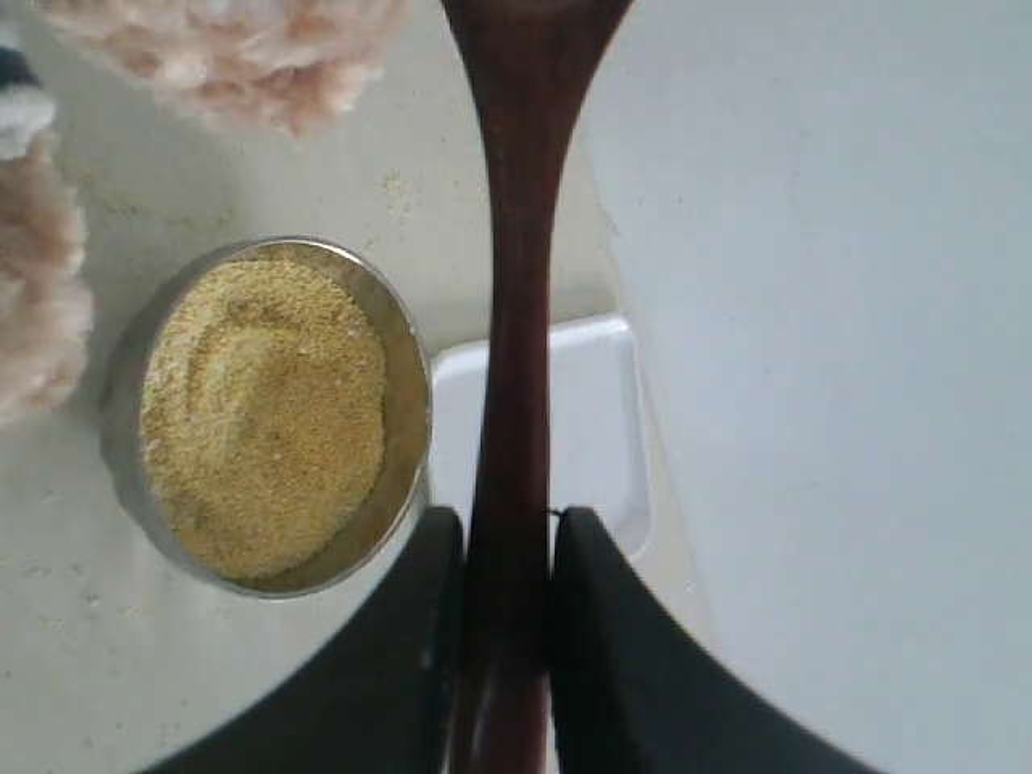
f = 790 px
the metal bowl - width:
13.5 centimeters
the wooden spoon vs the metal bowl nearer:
The wooden spoon
